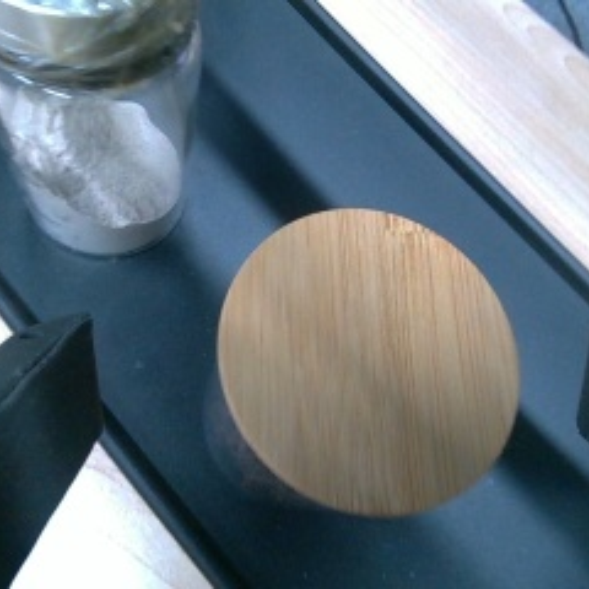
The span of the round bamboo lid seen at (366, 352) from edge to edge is 6.6cm.
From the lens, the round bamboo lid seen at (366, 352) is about 11.4cm away.
